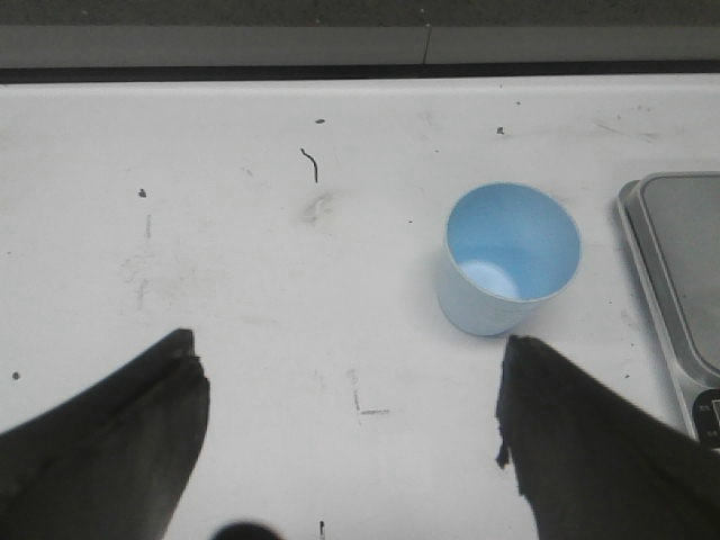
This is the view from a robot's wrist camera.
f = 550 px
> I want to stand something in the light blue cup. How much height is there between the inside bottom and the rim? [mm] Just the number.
78
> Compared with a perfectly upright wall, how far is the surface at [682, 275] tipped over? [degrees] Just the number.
87
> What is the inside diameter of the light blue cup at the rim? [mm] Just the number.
71
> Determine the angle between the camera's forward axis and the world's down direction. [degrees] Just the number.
27
